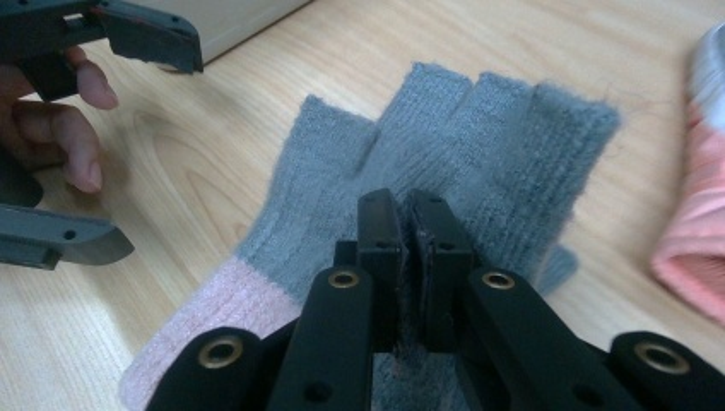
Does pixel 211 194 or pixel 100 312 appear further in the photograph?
pixel 211 194

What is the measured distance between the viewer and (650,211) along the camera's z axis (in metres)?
0.189

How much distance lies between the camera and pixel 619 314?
165 mm

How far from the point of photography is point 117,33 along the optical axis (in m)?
0.166

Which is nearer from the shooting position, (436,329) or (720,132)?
(436,329)

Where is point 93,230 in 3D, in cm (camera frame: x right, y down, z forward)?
(-8.4, 0.8, 11.6)

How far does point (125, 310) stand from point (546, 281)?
0.196 metres

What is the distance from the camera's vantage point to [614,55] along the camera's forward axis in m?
0.246

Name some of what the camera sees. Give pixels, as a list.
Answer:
- grey knit glove (479, 139)

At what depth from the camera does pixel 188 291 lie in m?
0.179

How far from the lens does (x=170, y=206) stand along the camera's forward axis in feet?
0.667

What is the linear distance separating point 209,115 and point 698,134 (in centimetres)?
27.4

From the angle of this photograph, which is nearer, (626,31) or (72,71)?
(72,71)

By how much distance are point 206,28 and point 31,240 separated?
0.582 feet

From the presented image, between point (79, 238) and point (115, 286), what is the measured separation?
0.271 feet

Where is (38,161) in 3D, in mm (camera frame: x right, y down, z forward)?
(-185, -25, 210)

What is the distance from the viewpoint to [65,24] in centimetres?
15.6

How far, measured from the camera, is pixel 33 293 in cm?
18.3
